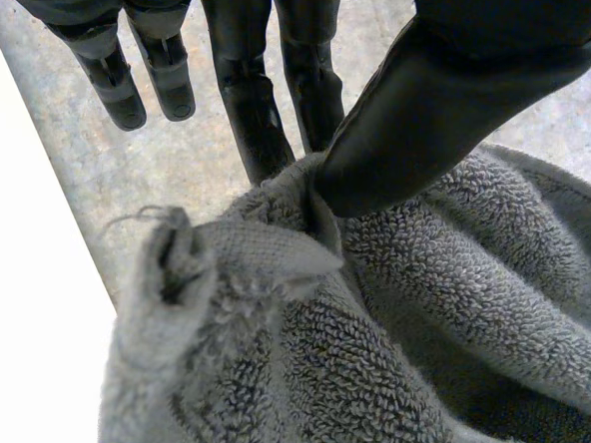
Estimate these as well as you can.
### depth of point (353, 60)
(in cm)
Approximately 64 cm.

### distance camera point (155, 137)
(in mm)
Its depth is about 611 mm.

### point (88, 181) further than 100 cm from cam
no

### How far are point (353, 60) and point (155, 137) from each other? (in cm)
Around 34 cm.

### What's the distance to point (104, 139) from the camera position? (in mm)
601 mm.

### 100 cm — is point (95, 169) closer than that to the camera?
yes

